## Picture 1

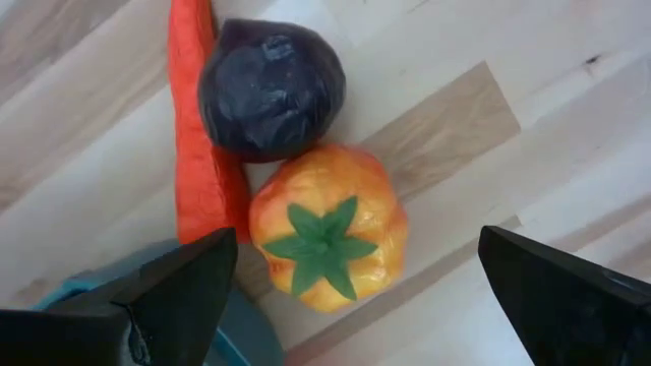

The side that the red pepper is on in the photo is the left.
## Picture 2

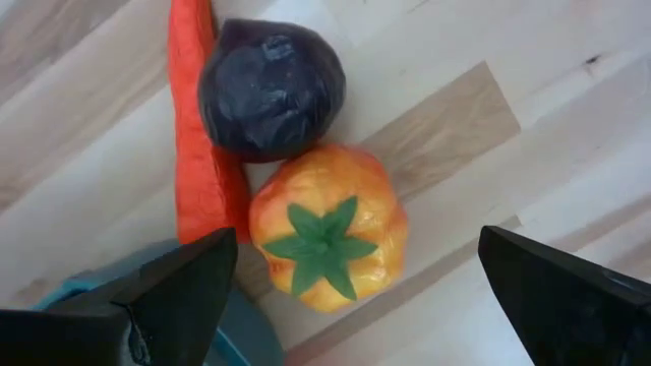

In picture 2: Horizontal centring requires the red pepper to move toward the right.
